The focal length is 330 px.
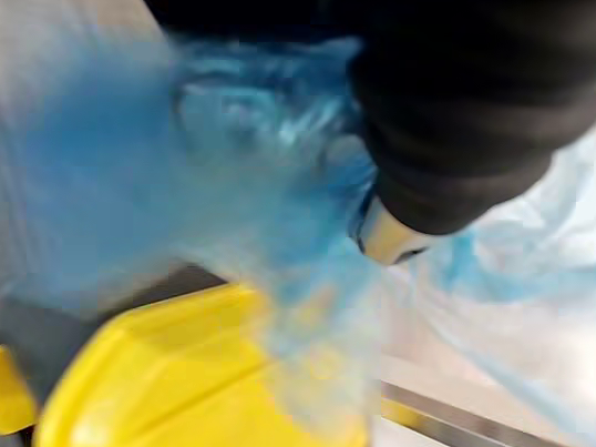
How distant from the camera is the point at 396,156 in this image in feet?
0.23

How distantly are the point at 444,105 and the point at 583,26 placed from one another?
1.9 centimetres

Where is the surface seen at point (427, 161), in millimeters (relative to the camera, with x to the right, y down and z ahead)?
(25, -12, 65)

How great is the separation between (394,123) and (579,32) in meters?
0.03

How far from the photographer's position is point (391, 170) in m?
0.07

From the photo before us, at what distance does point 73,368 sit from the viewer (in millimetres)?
180

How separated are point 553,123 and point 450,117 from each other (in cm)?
1.7

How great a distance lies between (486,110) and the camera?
0.170 feet

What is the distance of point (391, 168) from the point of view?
0.242ft

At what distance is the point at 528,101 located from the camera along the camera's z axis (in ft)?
0.16

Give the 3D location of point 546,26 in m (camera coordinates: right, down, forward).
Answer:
(0.031, -0.025, 0.041)

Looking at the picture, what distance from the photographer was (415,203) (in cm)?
7.8

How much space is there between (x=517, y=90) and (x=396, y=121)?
0.068 ft

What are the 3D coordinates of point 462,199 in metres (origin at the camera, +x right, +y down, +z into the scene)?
(0.036, -0.005, 0.070)

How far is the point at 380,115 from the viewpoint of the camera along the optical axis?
0.07 metres

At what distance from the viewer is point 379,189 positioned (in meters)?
0.09

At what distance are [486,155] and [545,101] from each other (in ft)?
0.04
